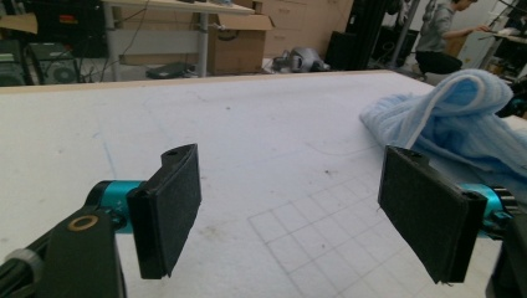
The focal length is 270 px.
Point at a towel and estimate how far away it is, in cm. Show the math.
Pixel: (444, 121)
Opposite edges: (445, 156), (481, 71)
Span in pixels = √((481 - 445)² + (156 - 71)²) = 92 px
Physical span ≈ 9.3 cm
Distance = focal length · physical span / span in pixels = 270 · 9.3 / 92 = 27.3 cm
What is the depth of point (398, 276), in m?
0.17
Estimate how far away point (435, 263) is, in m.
0.07
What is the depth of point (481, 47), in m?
3.16
